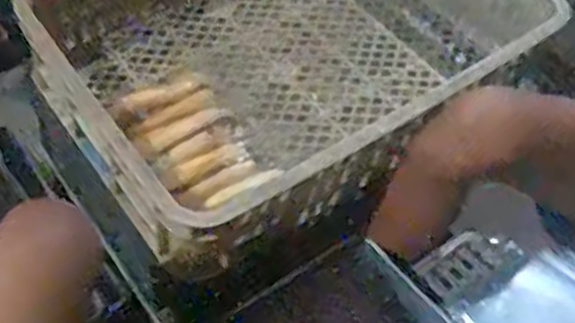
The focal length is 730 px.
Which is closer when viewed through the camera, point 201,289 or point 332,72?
point 201,289

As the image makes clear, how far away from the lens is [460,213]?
969 mm

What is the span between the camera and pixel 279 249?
0.877 metres

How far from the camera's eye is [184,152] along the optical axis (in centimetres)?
84.0

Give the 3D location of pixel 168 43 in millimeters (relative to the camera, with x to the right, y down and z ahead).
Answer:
(-174, -172, 1035)

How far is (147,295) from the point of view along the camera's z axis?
32.94 inches

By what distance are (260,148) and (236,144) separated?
79 mm

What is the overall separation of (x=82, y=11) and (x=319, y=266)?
18.79 inches

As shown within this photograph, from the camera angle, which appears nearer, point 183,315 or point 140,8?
point 183,315

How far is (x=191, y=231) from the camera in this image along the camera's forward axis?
736mm

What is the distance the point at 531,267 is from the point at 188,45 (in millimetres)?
540

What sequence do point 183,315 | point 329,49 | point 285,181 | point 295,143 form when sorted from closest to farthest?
point 285,181 < point 183,315 < point 295,143 < point 329,49

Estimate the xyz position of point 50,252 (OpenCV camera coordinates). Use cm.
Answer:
(-21.2, 8.1, 63.5)

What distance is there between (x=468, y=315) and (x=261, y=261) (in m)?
0.235

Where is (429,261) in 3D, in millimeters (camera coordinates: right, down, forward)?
(179, 127, 969)

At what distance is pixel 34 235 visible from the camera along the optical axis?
2.005 feet

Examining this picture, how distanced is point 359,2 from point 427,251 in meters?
0.426

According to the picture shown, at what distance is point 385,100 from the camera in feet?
3.356

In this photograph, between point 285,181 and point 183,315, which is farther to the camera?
point 183,315

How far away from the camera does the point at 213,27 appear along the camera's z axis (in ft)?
3.533

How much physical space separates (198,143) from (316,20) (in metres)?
0.360

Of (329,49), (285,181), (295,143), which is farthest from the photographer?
(329,49)

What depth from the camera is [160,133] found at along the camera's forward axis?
860 millimetres
